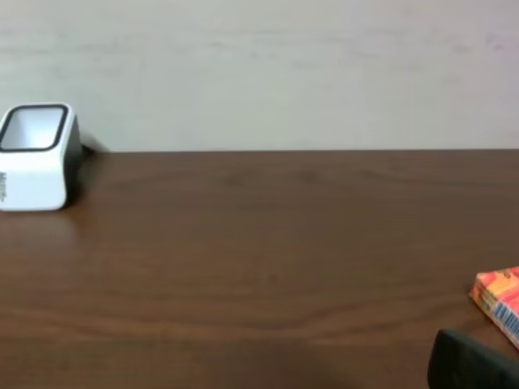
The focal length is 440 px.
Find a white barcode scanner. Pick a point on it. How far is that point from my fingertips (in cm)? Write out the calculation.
Where the fingertips would meet: pixel (195, 379), depth ≈ 9.5 cm
White barcode scanner: pixel (32, 161), depth ≈ 46.5 cm
Ahead = object depth − fingertip depth = 46.5 − 9.5 = 37.0 cm
Right of the fingertips ≈ -17.3 cm
Down from the fingertips ≈ -9.3 cm
Distance = √(ahead² + right² + down²) = √(37.0² + (-17.3)² + (-9.3)²) = 41.9 cm
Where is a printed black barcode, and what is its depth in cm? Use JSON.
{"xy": [506, 315], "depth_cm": 30.9}
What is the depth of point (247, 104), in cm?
56.3
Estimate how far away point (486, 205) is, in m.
0.467
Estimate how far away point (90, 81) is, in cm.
56.5
